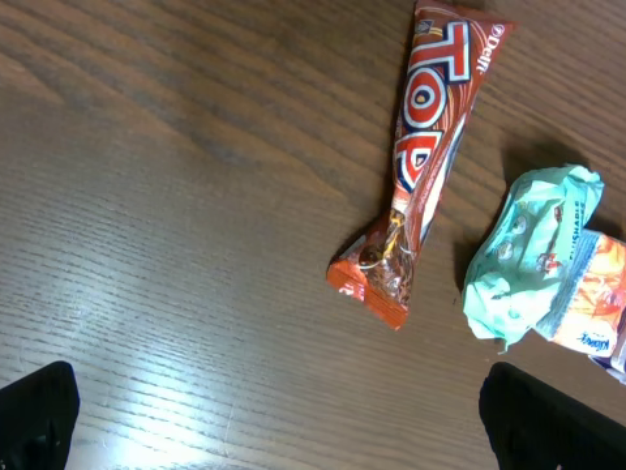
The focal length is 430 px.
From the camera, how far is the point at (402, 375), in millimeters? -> 290 mm
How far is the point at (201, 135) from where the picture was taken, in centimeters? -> 22.6 cm
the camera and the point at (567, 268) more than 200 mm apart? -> yes
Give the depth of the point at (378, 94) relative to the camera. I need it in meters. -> 0.247 m
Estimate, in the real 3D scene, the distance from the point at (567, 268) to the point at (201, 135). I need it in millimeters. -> 220 mm
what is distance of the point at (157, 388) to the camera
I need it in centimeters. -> 24.8 cm
